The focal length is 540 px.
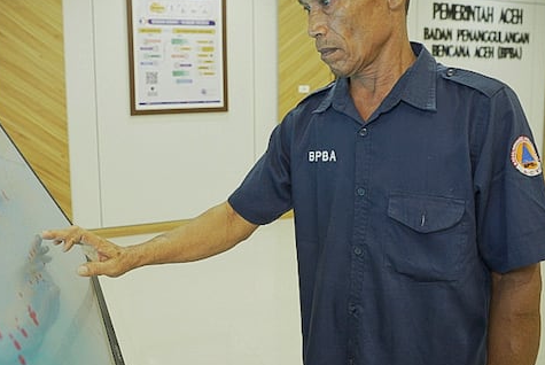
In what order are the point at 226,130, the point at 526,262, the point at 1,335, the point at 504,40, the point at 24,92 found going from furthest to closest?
the point at 504,40 → the point at 226,130 → the point at 24,92 → the point at 526,262 → the point at 1,335

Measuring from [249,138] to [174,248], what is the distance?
4760 mm

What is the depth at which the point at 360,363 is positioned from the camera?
122 centimetres

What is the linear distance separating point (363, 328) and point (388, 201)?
0.93ft

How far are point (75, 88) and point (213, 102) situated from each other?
1458 mm

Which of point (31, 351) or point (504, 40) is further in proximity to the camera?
point (504, 40)

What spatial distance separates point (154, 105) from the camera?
5.49 meters

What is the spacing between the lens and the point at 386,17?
1.19 metres

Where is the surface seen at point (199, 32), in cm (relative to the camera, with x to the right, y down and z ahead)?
(-77, -156, 561)

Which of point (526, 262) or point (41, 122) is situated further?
point (41, 122)

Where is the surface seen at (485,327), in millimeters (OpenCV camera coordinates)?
(442, 304, 1196)

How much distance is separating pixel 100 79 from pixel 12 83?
837mm

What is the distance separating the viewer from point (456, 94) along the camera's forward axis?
1184 mm

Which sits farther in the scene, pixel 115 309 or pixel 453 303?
pixel 115 309

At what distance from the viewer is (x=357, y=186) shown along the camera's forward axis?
47.8 inches

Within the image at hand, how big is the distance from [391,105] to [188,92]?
4669 millimetres

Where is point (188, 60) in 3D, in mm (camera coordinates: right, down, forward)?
(-881, -1276, 5596)

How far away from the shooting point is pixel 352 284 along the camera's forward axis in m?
1.22

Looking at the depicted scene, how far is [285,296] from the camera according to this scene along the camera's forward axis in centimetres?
399

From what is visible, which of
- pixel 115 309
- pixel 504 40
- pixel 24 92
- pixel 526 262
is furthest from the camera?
pixel 504 40

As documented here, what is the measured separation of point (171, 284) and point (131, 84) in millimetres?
2234

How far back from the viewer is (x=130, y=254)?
49.0 inches

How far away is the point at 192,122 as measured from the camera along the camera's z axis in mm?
5726
